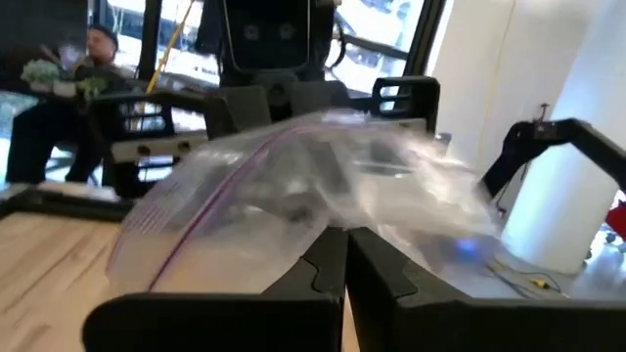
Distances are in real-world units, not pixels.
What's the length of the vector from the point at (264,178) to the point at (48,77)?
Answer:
approximately 213 cm
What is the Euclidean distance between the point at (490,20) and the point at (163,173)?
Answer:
approximately 344 cm
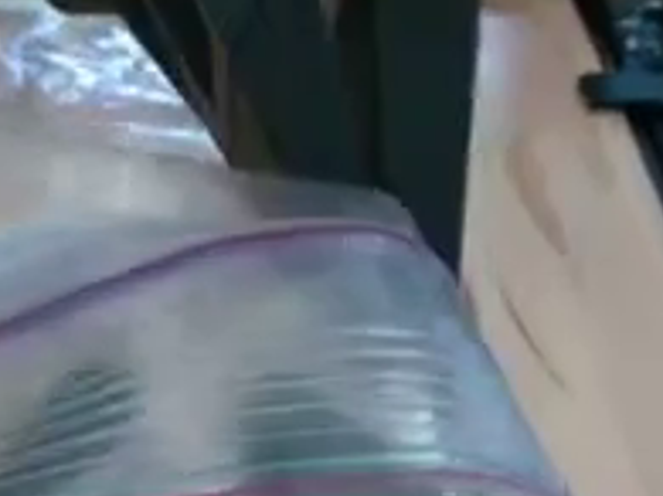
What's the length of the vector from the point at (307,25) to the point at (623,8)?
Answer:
approximately 58 cm
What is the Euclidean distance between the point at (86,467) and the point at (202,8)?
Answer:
approximately 6 cm
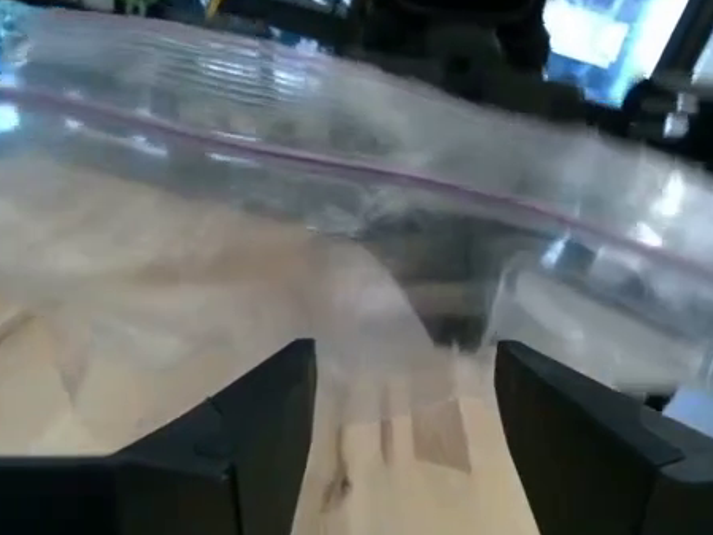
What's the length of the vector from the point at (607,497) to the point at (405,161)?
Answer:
approximately 9 cm
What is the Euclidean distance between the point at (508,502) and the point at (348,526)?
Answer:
approximately 12 cm
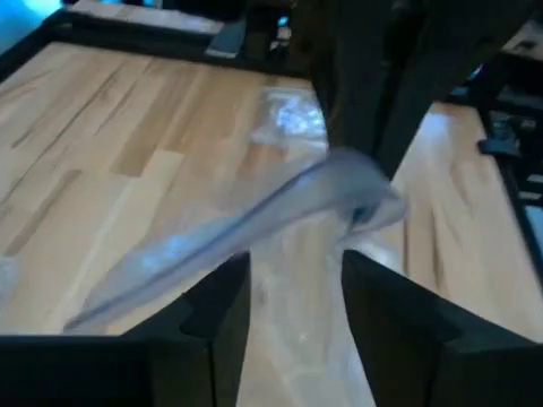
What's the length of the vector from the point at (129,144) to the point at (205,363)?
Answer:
approximately 46 cm
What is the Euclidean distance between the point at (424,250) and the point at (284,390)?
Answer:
approximately 21 cm
